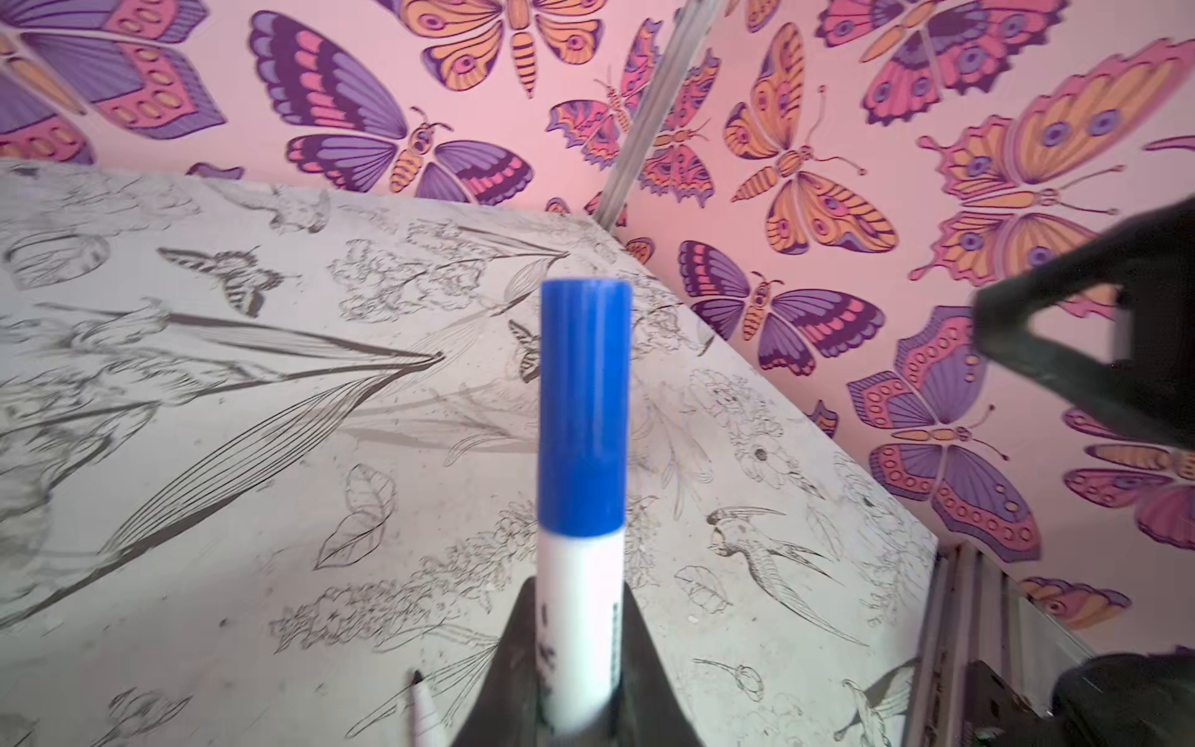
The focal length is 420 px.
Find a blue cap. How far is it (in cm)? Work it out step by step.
Pixel: (587, 304)
Edge pixels: (581, 536), (586, 278)
Apparent span = sqrt((586 - 581)**2 + (536 - 278)**2) = 258 px
Real span ~ 3.4 cm
Depth = focal length * real span / apparent span = 420 * 3.4 / 258 = 5.5 cm
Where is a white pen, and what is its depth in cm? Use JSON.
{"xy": [425, 717], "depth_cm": 19.9}
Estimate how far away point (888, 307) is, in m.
0.553
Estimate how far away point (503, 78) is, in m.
0.558
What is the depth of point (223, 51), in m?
0.381
